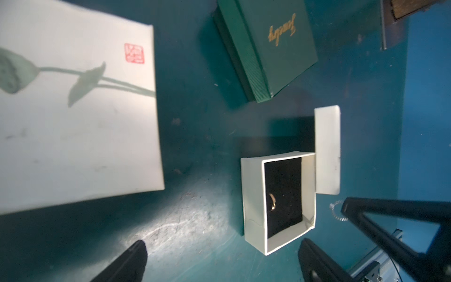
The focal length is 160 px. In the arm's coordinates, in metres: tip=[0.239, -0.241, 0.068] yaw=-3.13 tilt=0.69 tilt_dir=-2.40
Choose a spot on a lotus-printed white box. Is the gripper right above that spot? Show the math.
Lotus-printed white box: pixel (73, 122)
Going straight down, the gripper lands at: (191, 208)
Error right in the image ≈ -0.070 m
Error up in the image ≈ 0.064 m
Image right, in the arm's axes = (cos(yaw), sin(yaw)) = (cos(-3.13), sin(-3.13)) = (-1.000, -0.012)
Image up, in the arm's axes = (-sin(yaw), cos(yaw)) = (0.012, -1.000)
Move = error right * image right + error up * image up = -0.070 * (-1.000, -0.012) + 0.064 * (0.012, -1.000) = (0.071, -0.063) m
New position = tip + move = (0.239, -0.241) + (0.071, -0.063) = (0.310, -0.304) m
Length of the move = sqrt(0.071^2 + (-0.063)^2) = 0.095 m
Lined up (within 0.02 m)? 0.095 >= 0.02, so no
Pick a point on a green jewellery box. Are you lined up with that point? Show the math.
Green jewellery box: pixel (275, 48)
Going straight down, the gripper lands at: (191, 208)
Error right in the image ≈ 0.062 m
Error up in the image ≈ 0.130 m
Image right, in the arm's axes = (cos(yaw), sin(yaw)) = (cos(-3.13), sin(-3.13)) = (-1.000, -0.012)
Image up, in the arm's axes = (-sin(yaw), cos(yaw)) = (0.012, -1.000)
Move = error right * image right + error up * image up = 0.062 * (-1.000, -0.012) + 0.130 * (0.012, -1.000) = (-0.060, -0.131) m
New position = tip + move = (0.239, -0.241) + (-0.060, -0.131) = (0.179, -0.372) m
Length of the move = sqrt((-0.060)^2 + (-0.131)^2) = 0.144 m
Lined up (within 0.02 m)? 0.144 >= 0.02, so no
